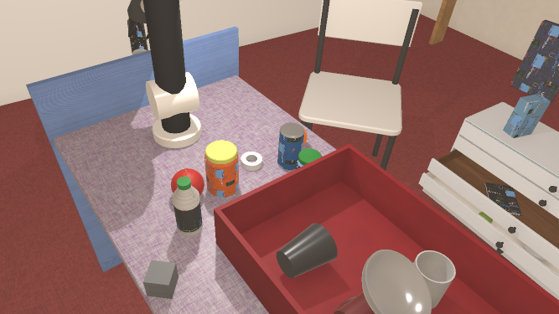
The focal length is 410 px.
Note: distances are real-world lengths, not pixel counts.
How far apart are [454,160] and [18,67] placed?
2.538m

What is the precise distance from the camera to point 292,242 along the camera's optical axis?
85.7 centimetres

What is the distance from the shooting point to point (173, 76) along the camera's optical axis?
1057mm

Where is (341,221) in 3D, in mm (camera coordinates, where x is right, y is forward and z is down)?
(152, 1006, 159)

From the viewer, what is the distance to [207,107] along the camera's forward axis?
4.426 ft

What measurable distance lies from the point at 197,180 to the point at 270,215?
0.199m

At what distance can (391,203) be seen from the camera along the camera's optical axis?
988 mm

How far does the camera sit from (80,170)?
3.573 feet

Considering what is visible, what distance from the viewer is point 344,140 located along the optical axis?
240.2 centimetres

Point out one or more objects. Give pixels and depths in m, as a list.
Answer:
- bottle (187,208): 0.881 m
- can (138,38): 1.307 m
- cube (161,279): 0.797 m

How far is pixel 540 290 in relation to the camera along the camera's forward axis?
0.759 metres

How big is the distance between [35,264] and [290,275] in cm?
132.9

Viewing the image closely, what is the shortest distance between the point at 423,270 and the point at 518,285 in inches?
6.63

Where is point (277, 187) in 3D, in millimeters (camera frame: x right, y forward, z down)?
(-4, 943, 72)

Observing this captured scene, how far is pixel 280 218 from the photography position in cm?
100.0
